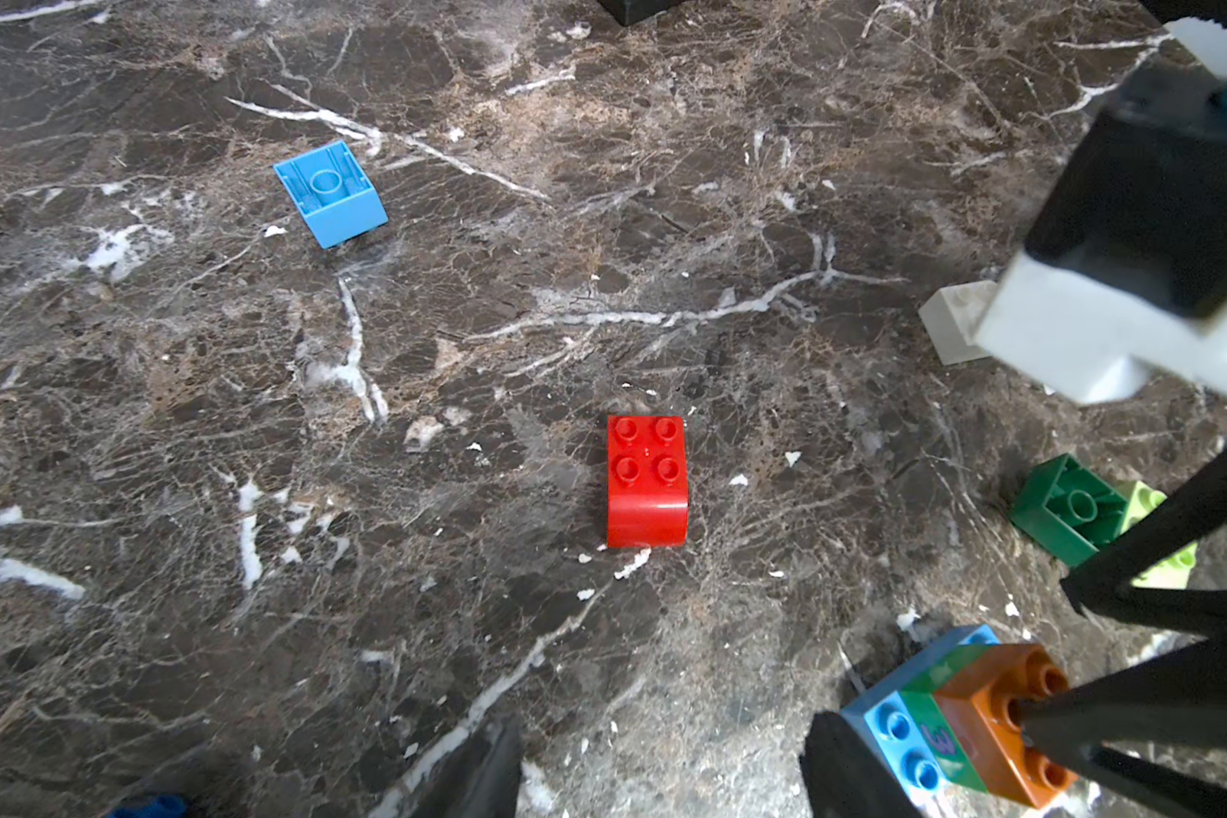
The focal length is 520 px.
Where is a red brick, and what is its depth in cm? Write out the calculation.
Pixel: (647, 479)
Edges: (607, 481), (687, 482)
Size in the image = √((687 − 607)² + (482 − 481)²) = 80 px
Physical size ≈ 3.1 cm
Depth = focal length × physical size ÷ size in the image = 520 × 3.1 ÷ 80 = 20.1 cm
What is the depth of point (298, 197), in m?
0.226
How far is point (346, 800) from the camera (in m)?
0.172
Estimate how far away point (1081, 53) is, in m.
0.380
